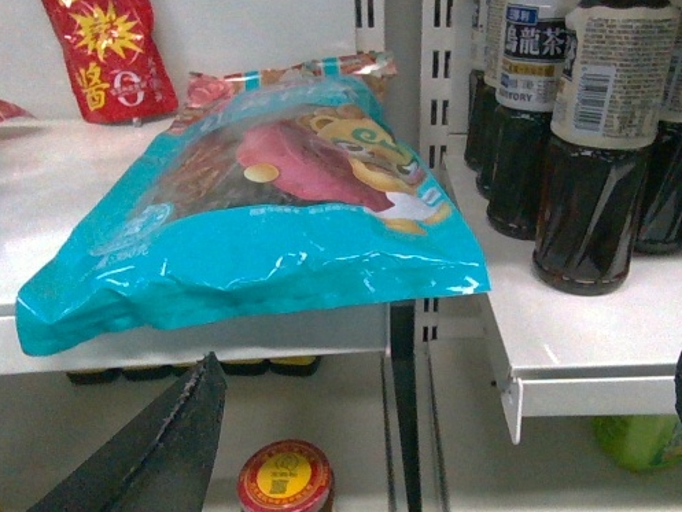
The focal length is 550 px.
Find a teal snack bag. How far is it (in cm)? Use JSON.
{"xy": [276, 217], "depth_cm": 26.2}
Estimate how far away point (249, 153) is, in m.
0.32
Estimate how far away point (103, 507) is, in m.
0.07
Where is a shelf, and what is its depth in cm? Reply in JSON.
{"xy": [659, 327], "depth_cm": 33.3}
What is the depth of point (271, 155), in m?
0.31
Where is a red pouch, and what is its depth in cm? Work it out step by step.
Location: (98, 33)
Edge pixels: (57, 35), (150, 1)
Span in the image = sqrt((150 - 57)^2 + (35 - 1)^2) = 99 px
Physical span ≈ 9.1 cm
Depth = focal length * physical span / span in the image = 550 * 9.1 / 99 = 50.6 cm
